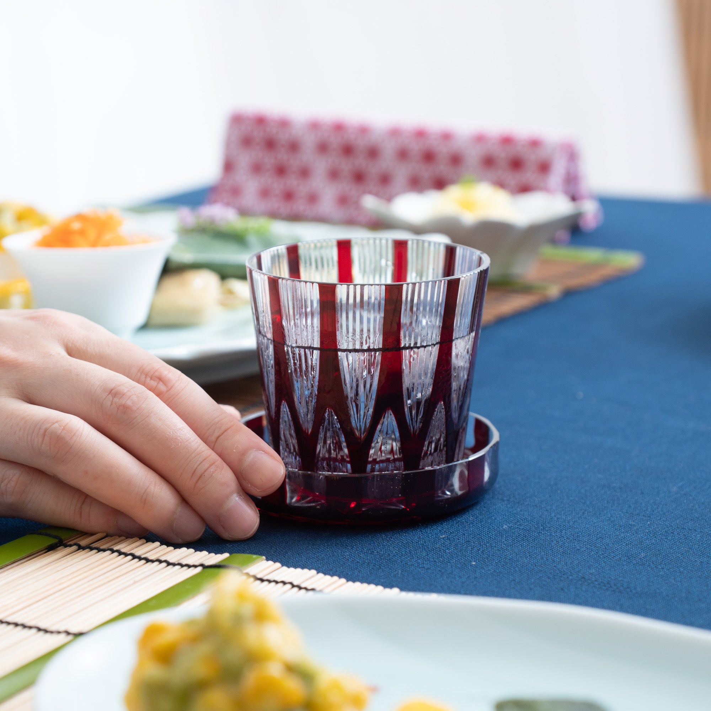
1. Does the red cut glass cup lie farther from the camera than the white bowl @ (488, 232)? Yes or no?
No
2. Does the spot at (411, 160) lie farther from the camera than the spot at (574, 466)? Yes or no?
Yes
3. How far are the white bowl @ (488, 232) and the red cut glass cup @ (368, 350) from each other (centimetres)?
About 29.7cm
4. How far is the glass lid used as coaster from where the picture was taken (centimetres)?
About 43.7cm
5. How far back from the lens is the spot at (541, 463) (centimetres)?
About 48.8cm
